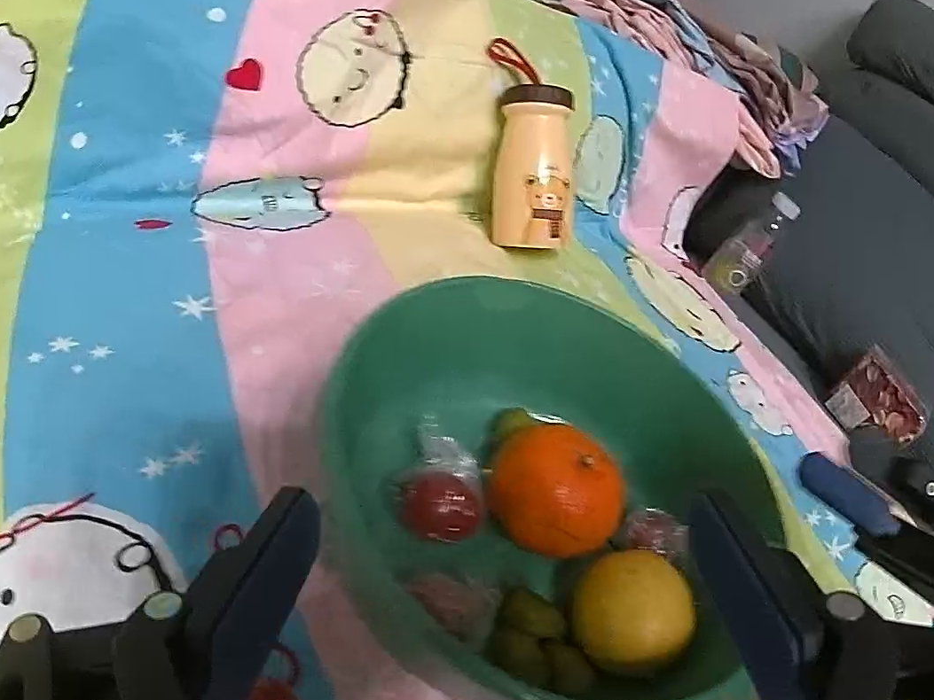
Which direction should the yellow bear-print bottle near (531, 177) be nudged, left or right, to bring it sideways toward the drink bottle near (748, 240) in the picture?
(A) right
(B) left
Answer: A
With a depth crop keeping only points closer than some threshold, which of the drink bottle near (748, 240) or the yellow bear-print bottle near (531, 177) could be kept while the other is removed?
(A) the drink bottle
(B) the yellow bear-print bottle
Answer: B
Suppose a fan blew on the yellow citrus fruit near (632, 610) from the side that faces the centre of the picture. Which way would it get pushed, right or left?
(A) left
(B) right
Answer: B
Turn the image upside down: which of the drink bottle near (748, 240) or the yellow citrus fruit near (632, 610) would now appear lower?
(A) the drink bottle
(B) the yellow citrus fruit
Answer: A
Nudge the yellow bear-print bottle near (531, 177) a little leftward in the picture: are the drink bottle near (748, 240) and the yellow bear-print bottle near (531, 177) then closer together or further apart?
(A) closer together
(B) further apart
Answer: B
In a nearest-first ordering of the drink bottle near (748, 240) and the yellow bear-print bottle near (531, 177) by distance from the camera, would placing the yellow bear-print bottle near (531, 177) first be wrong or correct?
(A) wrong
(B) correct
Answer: B
